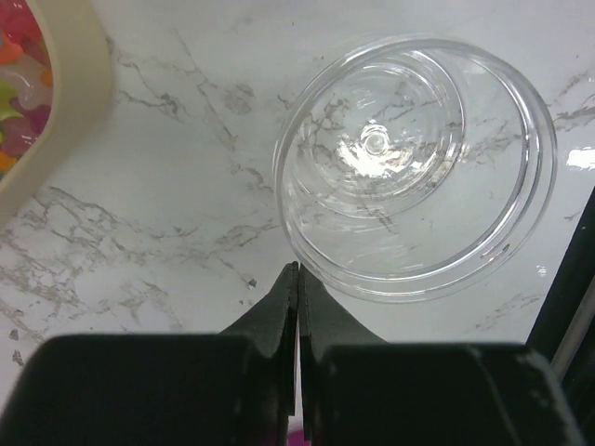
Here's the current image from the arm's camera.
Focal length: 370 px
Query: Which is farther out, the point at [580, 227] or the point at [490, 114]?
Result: point at [580, 227]
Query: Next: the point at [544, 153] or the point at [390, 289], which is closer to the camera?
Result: point at [544, 153]
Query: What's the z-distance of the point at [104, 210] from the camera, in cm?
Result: 17.9
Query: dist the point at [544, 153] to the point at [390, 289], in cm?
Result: 9.9
